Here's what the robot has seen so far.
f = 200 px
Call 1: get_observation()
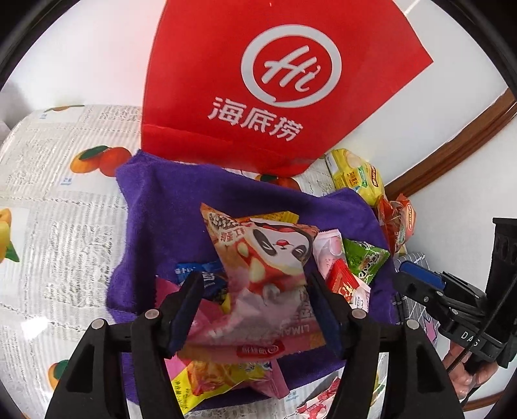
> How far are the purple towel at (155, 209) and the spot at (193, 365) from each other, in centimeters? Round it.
around 13 centimeters
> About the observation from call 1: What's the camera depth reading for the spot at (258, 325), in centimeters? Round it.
around 10 centimeters
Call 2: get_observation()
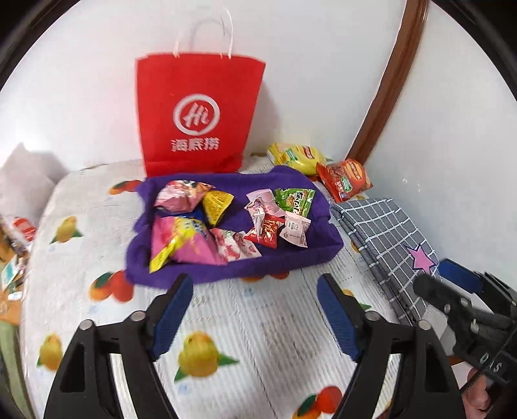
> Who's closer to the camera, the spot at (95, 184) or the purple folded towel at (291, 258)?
the purple folded towel at (291, 258)
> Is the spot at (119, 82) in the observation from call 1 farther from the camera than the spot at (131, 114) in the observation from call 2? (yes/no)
no
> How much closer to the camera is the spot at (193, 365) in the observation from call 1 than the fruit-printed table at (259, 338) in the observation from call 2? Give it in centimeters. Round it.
14 centimeters
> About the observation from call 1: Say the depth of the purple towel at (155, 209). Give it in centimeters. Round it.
around 16 centimeters
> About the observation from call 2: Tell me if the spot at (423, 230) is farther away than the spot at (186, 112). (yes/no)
yes
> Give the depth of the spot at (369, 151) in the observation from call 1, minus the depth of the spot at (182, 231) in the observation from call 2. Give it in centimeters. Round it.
16 centimeters
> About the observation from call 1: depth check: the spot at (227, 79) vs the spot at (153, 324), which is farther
the spot at (227, 79)
